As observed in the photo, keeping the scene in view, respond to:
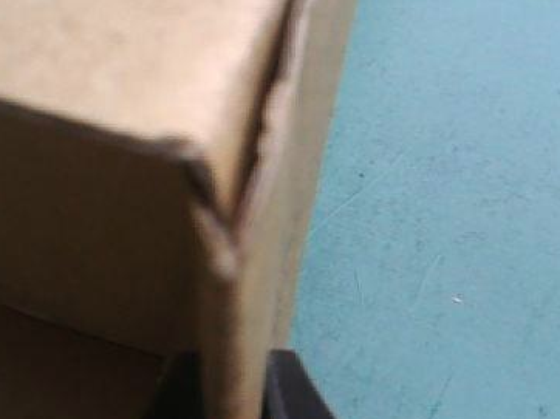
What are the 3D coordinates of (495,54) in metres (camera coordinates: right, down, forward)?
(0.108, -0.078, 0.394)

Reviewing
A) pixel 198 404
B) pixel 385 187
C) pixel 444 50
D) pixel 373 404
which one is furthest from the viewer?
pixel 444 50

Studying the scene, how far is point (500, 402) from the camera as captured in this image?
0.27 metres

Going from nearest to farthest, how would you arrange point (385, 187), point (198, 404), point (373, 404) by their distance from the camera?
point (198, 404), point (373, 404), point (385, 187)

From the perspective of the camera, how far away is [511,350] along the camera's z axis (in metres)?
0.29

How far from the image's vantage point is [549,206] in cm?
33.4

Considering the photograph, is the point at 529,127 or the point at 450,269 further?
the point at 529,127

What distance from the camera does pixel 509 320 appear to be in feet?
0.96

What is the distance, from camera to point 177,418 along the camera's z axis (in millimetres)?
95

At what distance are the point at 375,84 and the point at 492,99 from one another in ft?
0.18

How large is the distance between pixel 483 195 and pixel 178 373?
24.7 cm

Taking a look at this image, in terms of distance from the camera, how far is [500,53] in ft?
1.30

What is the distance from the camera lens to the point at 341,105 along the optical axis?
1.164ft

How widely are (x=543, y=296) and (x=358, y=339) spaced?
0.08 m

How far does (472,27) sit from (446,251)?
0.15 meters

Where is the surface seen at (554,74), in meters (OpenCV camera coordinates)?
(0.135, -0.066, 0.390)

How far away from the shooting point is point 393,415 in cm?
26.3

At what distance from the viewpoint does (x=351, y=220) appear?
0.31 metres

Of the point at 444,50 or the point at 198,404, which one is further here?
the point at 444,50

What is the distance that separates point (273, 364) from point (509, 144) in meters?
0.27

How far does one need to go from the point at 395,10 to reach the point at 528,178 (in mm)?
121

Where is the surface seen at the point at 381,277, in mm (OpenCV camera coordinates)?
(39, 26, 298)
